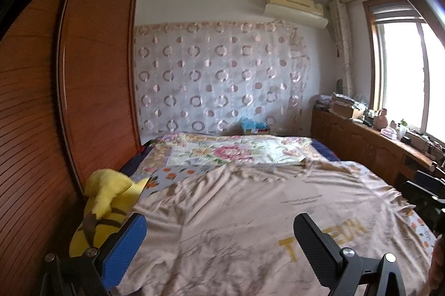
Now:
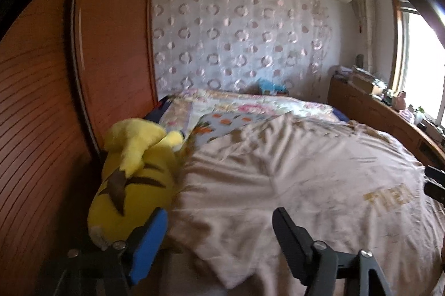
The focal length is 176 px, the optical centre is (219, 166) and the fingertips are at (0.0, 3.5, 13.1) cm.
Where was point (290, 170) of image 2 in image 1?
[204, 220]
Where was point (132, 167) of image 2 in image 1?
[101, 211]
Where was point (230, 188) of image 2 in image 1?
[149, 233]
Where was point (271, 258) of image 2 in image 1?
[159, 284]
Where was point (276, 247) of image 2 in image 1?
[166, 278]
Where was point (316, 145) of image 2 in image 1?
[245, 193]
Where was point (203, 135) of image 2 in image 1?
[148, 189]
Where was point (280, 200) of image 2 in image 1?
[181, 245]
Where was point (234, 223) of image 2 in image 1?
[139, 257]
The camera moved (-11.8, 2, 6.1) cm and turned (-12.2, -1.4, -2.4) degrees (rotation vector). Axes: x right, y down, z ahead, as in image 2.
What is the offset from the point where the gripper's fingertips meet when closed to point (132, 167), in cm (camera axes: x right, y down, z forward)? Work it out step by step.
In image 1: (101, 211)
Lens distortion: too large to triangulate
Depth ~ 32.7 cm
Right of the camera ~ -17.7 cm
Down from the camera ~ 0.1 cm
Offset = (right, down, depth) - fingertips = (-17.7, 0.1, 32.7) - (0.0, 3.5, 13.1) = (-17.7, -3.4, 19.6) cm
Between the fingers? no
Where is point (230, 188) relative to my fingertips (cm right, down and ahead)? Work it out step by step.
In image 1: (149, 233)
Lens distortion: too large to triangulate
Depth ~ 20.8 cm
Right of the camera = (x - centre x) * depth / focal length = (230 - 219) * 20.8 / 176 = 1.3 cm
Down from the camera = (y - centre y) * depth / focal length = (188 - 166) * 20.8 / 176 = 2.6 cm
Offset = (right, down, depth) - fingertips = (1.3, 2.6, 20.8) - (0.0, 3.5, 13.1) = (1.3, -0.9, 7.7) cm
Between the fingers? no
